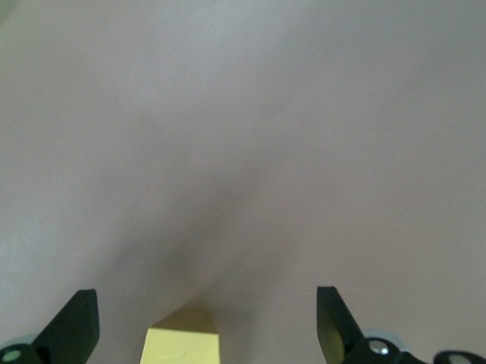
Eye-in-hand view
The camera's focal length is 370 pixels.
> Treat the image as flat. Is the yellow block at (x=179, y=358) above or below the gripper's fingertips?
below
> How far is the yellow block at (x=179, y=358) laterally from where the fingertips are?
left by 1.2 in
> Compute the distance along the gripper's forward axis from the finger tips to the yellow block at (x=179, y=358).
4.8 in
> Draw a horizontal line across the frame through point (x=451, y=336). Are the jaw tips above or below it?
above
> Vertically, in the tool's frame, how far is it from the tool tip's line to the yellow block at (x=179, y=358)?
down by 4.6 in
